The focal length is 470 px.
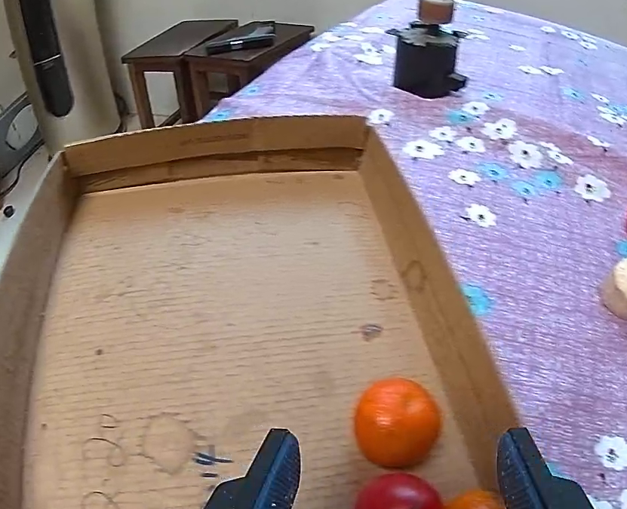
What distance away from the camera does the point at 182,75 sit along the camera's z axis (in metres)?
1.360

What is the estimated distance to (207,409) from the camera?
0.600ft

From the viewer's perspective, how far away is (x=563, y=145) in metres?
0.339

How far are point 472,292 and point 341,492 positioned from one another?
0.129 m

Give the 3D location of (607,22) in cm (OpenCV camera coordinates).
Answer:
(79.2, -71.2, 102.4)

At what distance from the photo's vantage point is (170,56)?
1.322 meters

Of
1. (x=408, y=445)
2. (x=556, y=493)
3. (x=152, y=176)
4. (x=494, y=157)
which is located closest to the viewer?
(x=556, y=493)

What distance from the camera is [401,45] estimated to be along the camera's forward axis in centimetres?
38.5

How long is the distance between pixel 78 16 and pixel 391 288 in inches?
72.99

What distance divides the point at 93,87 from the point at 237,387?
1906 mm

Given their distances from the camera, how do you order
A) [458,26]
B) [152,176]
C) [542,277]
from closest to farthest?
[542,277] < [152,176] < [458,26]

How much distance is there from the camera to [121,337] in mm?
208

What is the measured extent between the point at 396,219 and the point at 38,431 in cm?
21.1

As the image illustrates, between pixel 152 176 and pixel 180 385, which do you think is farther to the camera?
pixel 152 176

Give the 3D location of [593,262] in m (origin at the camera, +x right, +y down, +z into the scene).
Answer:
(0.170, 0.001, 0.249)

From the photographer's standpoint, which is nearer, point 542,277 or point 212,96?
point 542,277

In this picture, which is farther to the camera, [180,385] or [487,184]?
[487,184]

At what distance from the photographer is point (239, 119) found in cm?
28.3

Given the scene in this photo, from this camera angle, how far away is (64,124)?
1686 millimetres

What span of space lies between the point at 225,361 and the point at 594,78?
0.537 m

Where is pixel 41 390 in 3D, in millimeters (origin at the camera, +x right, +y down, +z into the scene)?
(-131, 57, 186)

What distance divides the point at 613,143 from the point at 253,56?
111.1cm

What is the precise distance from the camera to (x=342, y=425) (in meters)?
0.179
